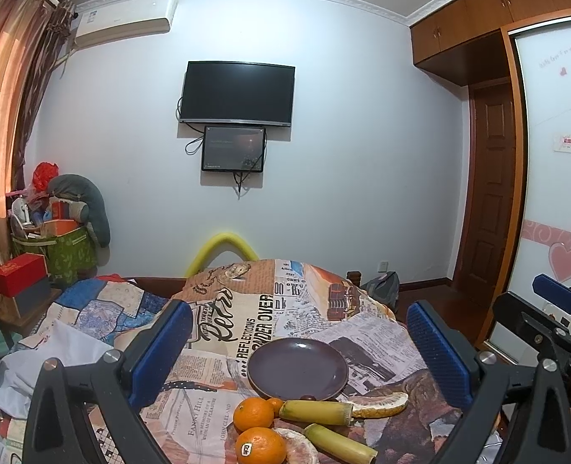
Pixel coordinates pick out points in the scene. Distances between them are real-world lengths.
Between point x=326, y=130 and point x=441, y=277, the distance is 6.1 ft.
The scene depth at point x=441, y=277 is 7.5 ft.
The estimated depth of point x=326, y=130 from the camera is 5.6 ft.
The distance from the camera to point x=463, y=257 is 6.8 ft.
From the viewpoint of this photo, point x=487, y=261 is 5.8 ft away.
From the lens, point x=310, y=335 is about 1.9 ft away.
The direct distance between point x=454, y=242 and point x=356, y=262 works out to 3.8 ft.
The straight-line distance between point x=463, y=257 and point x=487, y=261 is 1.0 ft.
